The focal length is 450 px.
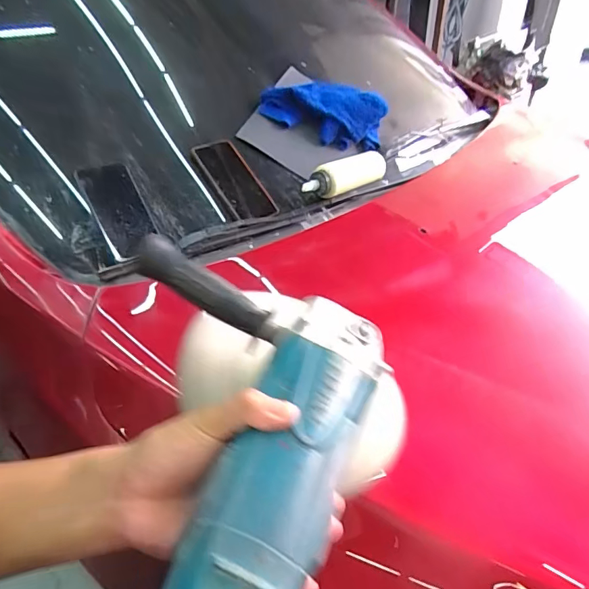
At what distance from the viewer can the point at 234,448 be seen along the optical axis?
273 mm

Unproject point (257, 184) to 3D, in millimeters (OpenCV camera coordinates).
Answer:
(-63, -182, 792)

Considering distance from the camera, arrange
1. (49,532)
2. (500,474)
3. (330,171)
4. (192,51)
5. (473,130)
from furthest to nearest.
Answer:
(473,130)
(192,51)
(330,171)
(500,474)
(49,532)

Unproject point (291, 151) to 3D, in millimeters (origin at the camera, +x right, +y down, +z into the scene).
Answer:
(-5, -271, 904)

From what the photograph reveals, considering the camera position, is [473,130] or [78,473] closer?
[78,473]

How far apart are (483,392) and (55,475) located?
0.450m

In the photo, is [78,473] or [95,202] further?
[95,202]

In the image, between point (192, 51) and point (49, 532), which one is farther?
point (192, 51)

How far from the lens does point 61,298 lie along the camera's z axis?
24.68 inches

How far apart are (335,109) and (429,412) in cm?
65.2

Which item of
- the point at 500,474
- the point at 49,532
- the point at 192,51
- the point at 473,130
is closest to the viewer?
the point at 49,532

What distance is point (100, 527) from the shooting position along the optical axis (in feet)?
0.876

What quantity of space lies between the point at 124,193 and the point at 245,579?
0.610 meters

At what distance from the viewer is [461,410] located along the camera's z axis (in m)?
0.512

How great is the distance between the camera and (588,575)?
0.419 metres

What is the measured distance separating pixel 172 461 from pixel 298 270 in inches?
16.05

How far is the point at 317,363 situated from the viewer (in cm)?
31.9

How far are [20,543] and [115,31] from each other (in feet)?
6.170

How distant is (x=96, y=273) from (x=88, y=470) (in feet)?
1.341

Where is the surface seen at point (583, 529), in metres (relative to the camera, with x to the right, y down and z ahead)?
(0.306, 0.249, 0.443)

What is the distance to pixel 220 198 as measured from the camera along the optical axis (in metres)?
0.750

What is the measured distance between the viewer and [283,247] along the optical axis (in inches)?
26.53

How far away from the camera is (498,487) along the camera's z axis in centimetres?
47.2
